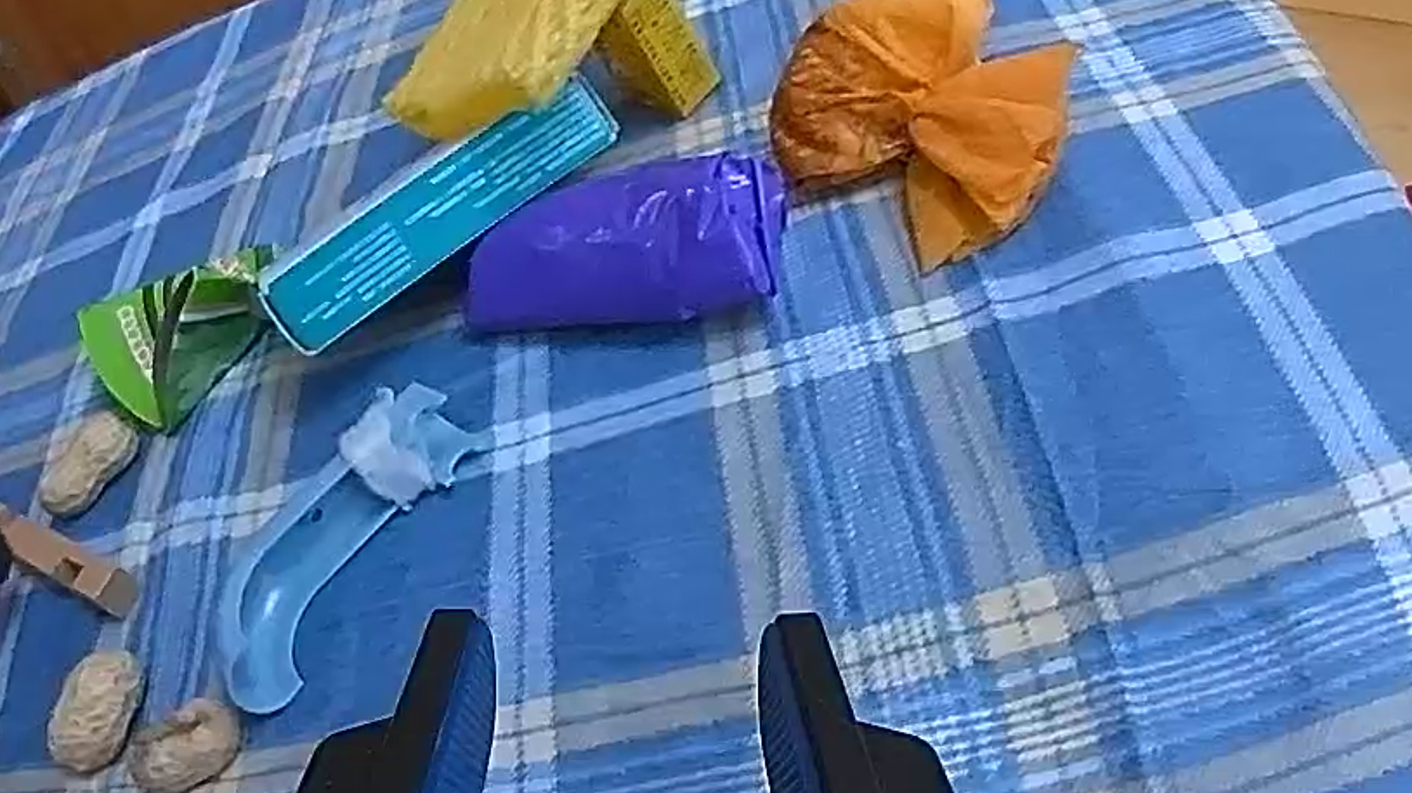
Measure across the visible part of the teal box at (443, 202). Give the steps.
Real size ≈ 9.0 cm
Edge pixels: (273, 323), (596, 95)
Size in pixels = sqrt((596 - 273)^2 + (323 - 95)^2) = 395 px
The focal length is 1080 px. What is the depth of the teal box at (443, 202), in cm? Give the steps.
Distance from the camera = focal length * real size / size in pixels = 1080 * 9.0 / 395 = 24.6 cm
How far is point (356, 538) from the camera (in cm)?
21.7
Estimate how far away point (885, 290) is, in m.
0.214
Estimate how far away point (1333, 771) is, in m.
0.122
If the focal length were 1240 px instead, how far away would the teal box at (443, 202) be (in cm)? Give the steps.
Distance from the camera = focal length * real size / size in pixels = 1240 * 9.0 / 395 = 28.3 cm
